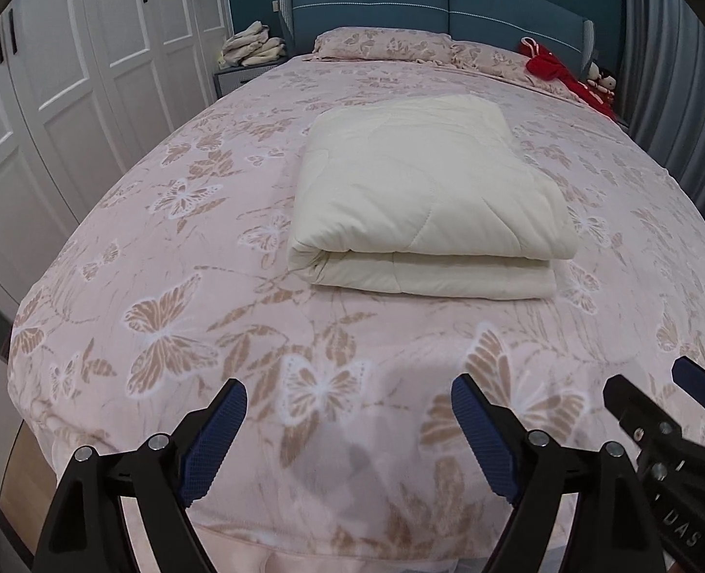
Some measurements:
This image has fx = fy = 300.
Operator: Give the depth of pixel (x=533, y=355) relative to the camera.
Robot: Maybe 22.6 cm.
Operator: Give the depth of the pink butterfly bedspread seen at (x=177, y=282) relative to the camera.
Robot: Maybe 28.2 cm.
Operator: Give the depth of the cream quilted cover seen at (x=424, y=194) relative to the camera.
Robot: Maybe 21.2 cm.
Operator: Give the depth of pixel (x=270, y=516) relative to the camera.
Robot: Maybe 15.5 cm.
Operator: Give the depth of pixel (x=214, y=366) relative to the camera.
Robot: Maybe 22.4 cm.
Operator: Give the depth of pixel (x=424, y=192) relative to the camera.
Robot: Maybe 21.3 cm.
